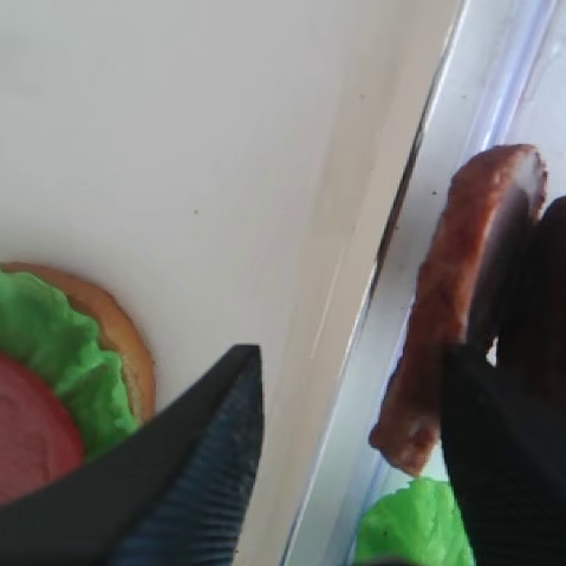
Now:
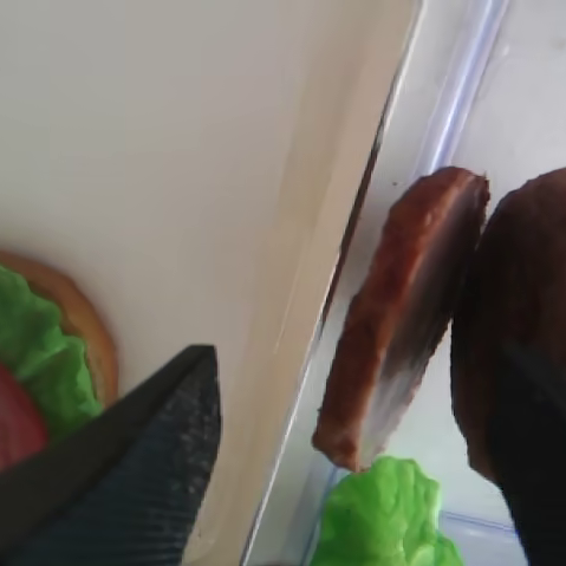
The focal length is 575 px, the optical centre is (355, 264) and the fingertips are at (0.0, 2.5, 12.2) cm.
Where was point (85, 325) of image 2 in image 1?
[123, 340]
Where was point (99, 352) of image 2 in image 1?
[137, 367]
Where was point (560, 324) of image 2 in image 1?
out of view
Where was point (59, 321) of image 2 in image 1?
[96, 336]
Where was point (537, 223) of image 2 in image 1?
out of view
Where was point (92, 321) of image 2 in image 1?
[130, 336]
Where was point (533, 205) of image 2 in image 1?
out of view
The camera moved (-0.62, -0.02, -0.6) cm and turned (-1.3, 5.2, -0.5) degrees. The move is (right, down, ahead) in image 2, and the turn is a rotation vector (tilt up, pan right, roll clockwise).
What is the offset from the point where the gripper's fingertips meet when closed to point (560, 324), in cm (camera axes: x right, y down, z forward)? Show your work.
Same point in image 1: out of view, so can't triangulate
Depth ≈ 13.0 cm
Right of the camera = (x - centre x) * depth / focal length = (560 - 355) * 13.0 / 575 = 4.6 cm
Down from the camera = (y - centre y) * depth / focal length = (324 - 264) * 13.0 / 575 = 1.4 cm
Offset = (right, down, depth) - fingertips = (4.6, 1.4, 13.0) - (0.0, 2.5, 12.2) = (4.6, -1.1, 0.8) cm
Between the fingers? maybe
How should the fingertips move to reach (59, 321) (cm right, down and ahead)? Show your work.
Same point in image 1: (96, 336)
Lens distortion: small
With the camera's turn undone = (96, 336) rotated by (1.3, -5.2, 0.5) degrees = (31, 323)
Shift in x = 31 - 59 = -28 px
Pixels from centre = 31 - 355 = -324 px
Depth = (focal length * move right - pixels from centre * move ahead) / shift = (575 * (-0.62) - (-324) * (-0.6)) / (-28) = (-356.5 - 194.4) / (-28) = -550.9 / (-28) = 19.7 cm
Right of the camera = (x - centre x) * depth / focal length = (59 - 355) * 19.7 / 575 = -10.1 cm
Down from the camera = (y - centre y) * depth / focal length = (321 - 264) * 19.7 / 575 = 2.0 cm
Offset = (right, down, depth) - fingertips = (-10.1, 2.0, 19.7) - (0.0, 2.5, 12.2) = (-10.1, -0.5, 7.5) cm
Between the fingers? no
